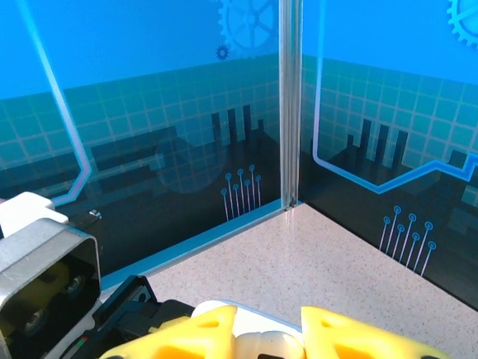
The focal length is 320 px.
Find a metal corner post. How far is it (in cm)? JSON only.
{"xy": [289, 99], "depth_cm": 82.7}
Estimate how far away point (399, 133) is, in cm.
64.0
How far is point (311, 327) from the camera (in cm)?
7.6
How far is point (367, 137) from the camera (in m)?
0.704
